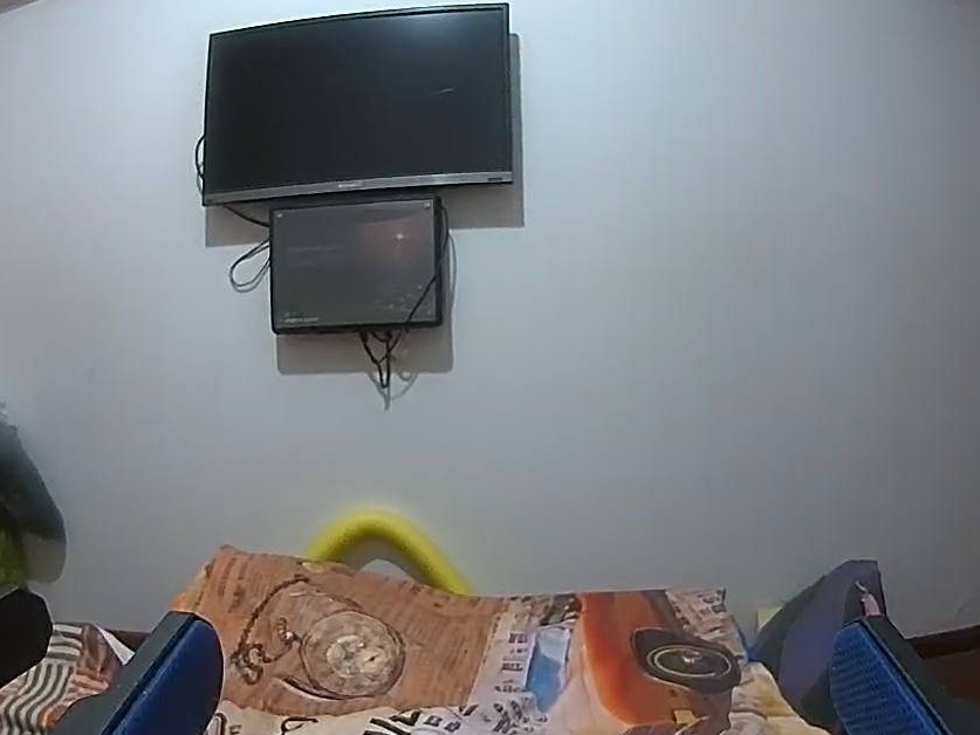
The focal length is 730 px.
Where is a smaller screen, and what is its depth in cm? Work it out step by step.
Location: (358, 262)
Edges: (356, 202), (364, 335)
Size in pixels = sqrt((364 - 356)**2 + (335 - 202)**2) = 133 px
Actual size ~ 29.8 cm
Distance from the camera = focal length * actual size / size in pixels = 730 * 29.8 / 133 = 163.6 cm
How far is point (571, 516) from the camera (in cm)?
169.4
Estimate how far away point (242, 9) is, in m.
1.509
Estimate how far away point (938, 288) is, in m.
1.638
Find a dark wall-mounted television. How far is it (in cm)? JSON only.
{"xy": [358, 102], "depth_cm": 149.1}
